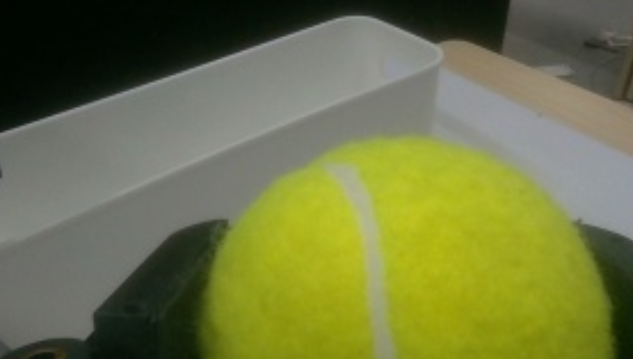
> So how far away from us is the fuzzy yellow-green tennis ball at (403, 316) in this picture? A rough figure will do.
Its depth is about 0.06 m.
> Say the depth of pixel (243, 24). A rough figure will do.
I'd estimate 1.20 m.
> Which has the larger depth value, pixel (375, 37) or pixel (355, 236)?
The more distant is pixel (375, 37).
